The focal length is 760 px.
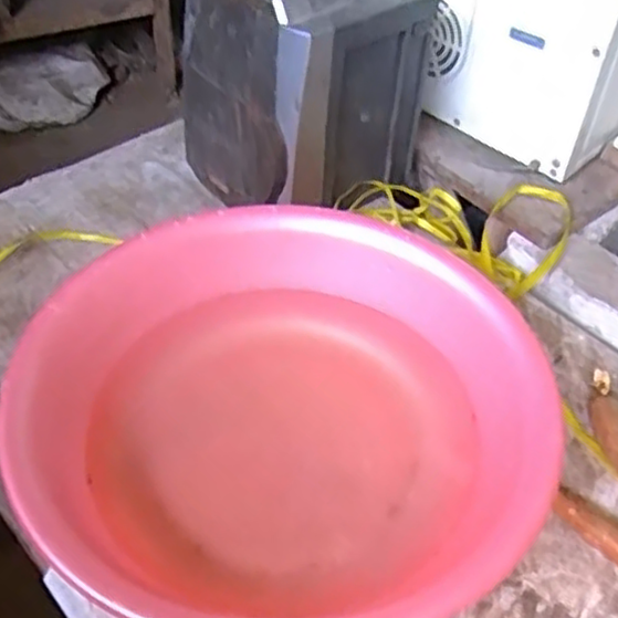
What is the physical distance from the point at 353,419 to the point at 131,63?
1.905 metres

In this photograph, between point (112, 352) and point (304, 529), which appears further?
point (112, 352)

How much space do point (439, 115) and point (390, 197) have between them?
0.517ft

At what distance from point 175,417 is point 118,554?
14.1 cm

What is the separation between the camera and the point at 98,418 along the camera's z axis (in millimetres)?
647

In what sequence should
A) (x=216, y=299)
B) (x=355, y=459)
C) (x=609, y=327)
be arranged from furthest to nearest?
1. (x=609, y=327)
2. (x=216, y=299)
3. (x=355, y=459)

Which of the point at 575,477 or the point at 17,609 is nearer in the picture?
the point at 575,477

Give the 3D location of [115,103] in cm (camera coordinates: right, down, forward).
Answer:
(-56.4, -59.9, 223.9)

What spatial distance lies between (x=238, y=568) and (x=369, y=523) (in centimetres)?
11.2

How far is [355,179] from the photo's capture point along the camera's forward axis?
0.887 metres

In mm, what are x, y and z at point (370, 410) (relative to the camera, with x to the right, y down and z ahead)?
(56, 92, 689)

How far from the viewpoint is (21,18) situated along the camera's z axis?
76.77 inches

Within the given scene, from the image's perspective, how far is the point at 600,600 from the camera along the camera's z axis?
60.1 centimetres

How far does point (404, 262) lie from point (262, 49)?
0.250 metres

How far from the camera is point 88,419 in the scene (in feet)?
2.100

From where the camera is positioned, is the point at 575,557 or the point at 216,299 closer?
the point at 575,557

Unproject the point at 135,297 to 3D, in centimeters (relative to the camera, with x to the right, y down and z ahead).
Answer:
(-16.2, -1.0, 70.9)

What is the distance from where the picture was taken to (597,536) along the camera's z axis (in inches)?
24.39

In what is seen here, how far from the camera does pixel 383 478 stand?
2.118 ft

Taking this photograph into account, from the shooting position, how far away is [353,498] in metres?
0.635

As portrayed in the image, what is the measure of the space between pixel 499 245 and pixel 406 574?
0.461 m

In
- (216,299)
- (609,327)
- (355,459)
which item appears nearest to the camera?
(355,459)

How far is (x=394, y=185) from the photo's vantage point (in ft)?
2.973
